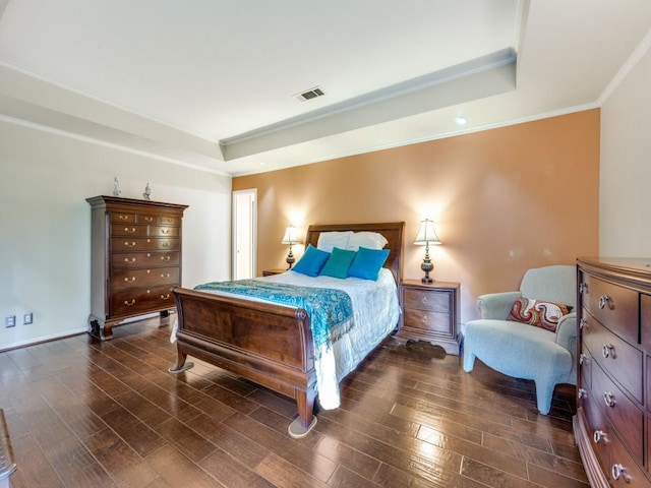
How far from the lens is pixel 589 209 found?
8.82 ft

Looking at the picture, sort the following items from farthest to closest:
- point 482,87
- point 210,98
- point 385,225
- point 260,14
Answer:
1. point 385,225
2. point 210,98
3. point 482,87
4. point 260,14

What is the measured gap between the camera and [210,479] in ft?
4.74

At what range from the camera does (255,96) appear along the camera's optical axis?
10.2 ft

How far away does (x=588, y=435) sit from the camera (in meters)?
1.42

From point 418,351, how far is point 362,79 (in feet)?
9.57

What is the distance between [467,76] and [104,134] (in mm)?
4129

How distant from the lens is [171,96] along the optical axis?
10.2ft

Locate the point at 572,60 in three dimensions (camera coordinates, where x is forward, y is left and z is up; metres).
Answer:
(2.05, -1.80, 1.34)

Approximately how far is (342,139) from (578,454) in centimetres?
345

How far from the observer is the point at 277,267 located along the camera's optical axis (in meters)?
4.96

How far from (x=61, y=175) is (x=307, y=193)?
123 inches

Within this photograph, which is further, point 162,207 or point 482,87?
point 162,207

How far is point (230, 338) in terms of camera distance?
7.32 feet

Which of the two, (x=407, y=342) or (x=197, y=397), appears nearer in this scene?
(x=197, y=397)

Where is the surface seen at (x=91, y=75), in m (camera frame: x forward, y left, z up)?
(2.71, 2.26, 1.62)

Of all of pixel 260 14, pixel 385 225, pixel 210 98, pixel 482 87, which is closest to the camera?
pixel 260 14

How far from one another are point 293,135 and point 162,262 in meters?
2.53

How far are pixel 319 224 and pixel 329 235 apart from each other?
17.4 inches

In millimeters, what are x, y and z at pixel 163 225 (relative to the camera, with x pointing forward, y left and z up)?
(3939, 2275, 264)

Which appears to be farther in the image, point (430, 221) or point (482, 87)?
point (430, 221)

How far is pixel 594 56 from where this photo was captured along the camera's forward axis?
2002 millimetres

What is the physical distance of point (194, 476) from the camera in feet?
4.81
